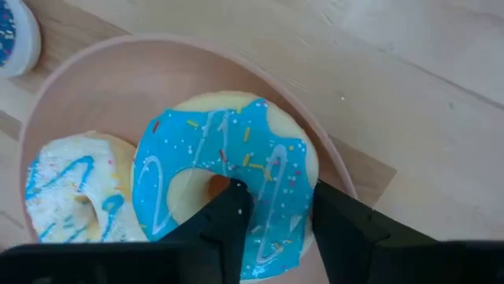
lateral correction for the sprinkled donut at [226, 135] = left
